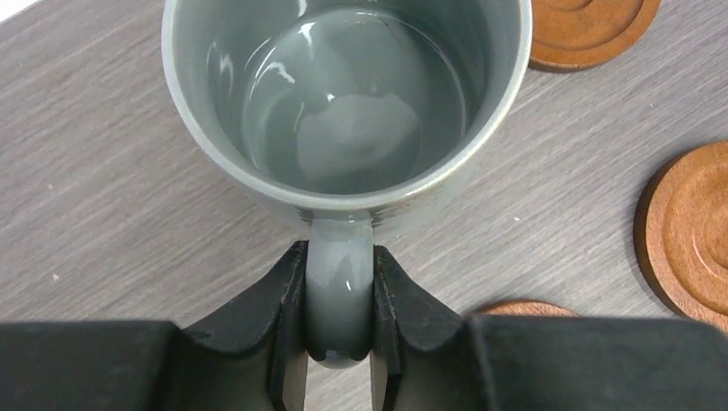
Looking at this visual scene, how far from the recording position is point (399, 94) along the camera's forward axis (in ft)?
0.517

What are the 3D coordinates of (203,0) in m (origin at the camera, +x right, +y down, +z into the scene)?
(-0.043, -0.055, 0.115)

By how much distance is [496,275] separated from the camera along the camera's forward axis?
256 mm

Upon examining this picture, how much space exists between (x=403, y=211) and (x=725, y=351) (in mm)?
85

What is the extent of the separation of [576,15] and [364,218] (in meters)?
0.223

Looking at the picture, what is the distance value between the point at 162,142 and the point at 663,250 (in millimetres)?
292

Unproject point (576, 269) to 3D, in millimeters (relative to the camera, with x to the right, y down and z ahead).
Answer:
(121, 37, 257)

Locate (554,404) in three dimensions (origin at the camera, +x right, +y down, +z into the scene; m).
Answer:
(0.013, 0.014, 0.031)

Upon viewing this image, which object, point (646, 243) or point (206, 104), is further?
point (646, 243)

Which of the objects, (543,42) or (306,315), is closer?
(306,315)

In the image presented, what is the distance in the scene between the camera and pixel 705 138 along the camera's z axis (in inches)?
10.40

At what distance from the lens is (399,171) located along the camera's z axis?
0.156 meters

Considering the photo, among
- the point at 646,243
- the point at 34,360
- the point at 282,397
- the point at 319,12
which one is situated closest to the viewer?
the point at 34,360

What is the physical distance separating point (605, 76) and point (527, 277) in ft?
0.422

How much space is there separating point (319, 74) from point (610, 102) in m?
0.195

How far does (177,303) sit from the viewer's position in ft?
0.823

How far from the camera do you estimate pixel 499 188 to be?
260 mm

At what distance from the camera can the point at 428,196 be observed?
0.370ft

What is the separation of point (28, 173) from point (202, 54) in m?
0.209

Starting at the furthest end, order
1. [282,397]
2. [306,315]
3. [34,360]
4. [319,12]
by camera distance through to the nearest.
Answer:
[319,12] > [306,315] > [282,397] > [34,360]

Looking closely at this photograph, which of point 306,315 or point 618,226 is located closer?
point 306,315

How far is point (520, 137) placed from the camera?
262 millimetres

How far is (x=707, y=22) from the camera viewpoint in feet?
0.884
